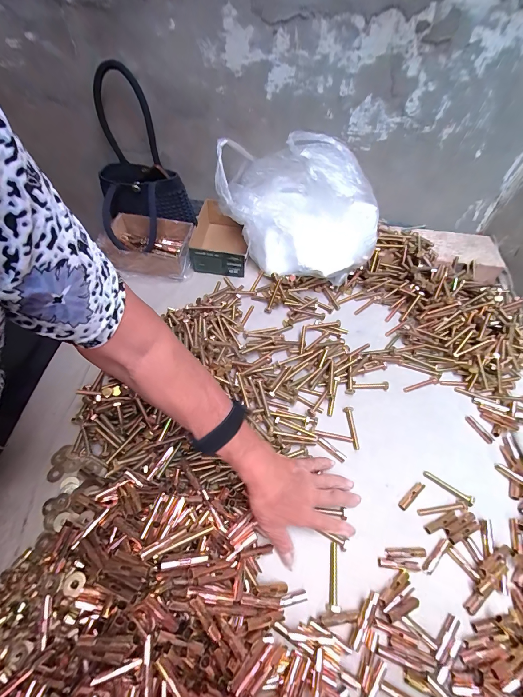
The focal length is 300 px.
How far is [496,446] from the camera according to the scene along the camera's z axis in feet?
1.53

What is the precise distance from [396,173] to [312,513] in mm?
716

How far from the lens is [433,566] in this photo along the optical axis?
369mm

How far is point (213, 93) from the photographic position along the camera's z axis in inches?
20.81

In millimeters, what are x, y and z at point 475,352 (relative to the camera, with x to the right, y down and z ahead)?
(375, 7, 526)

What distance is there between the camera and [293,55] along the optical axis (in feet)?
1.56

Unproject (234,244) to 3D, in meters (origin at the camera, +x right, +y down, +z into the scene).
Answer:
(-0.066, -0.257, 0.740)

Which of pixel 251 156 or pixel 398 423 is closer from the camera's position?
pixel 398 423

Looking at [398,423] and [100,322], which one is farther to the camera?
[398,423]

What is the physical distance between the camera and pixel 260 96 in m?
0.53

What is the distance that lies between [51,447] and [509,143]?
1042 mm

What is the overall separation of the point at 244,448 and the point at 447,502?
0.31 metres

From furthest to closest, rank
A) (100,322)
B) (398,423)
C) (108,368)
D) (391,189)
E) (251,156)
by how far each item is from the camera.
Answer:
(391,189)
(251,156)
(398,423)
(108,368)
(100,322)

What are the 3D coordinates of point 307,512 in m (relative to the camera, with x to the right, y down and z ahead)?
(0.057, 0.202, 0.370)

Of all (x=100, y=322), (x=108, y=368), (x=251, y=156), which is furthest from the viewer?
(x=251, y=156)

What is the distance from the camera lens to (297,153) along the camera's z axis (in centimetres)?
53.0

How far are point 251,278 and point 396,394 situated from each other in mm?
372

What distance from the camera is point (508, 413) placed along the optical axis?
0.49m

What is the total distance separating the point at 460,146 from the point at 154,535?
88.0 centimetres

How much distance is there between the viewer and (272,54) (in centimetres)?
48.1

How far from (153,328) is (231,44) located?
0.50 metres

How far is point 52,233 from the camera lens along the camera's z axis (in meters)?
0.18
